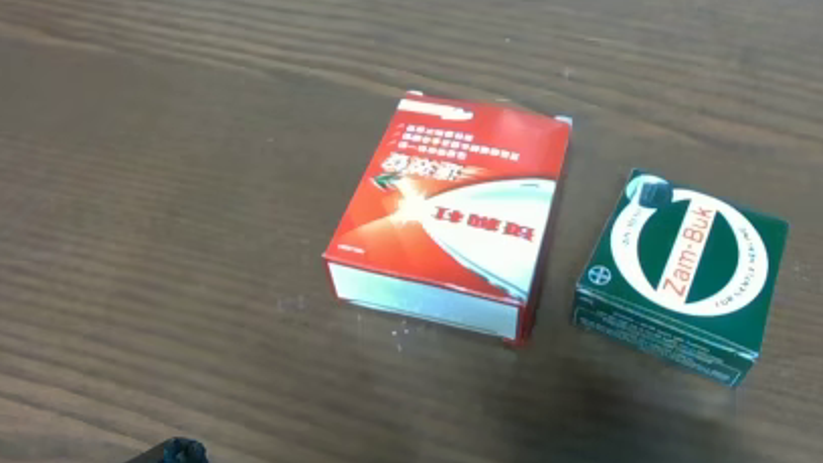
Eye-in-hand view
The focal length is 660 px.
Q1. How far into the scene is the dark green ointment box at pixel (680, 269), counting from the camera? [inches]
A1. 8.9 inches

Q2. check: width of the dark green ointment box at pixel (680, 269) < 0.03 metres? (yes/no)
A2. no

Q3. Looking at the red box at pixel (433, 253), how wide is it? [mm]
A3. 70 millimetres

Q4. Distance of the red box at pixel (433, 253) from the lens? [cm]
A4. 22.3 centimetres

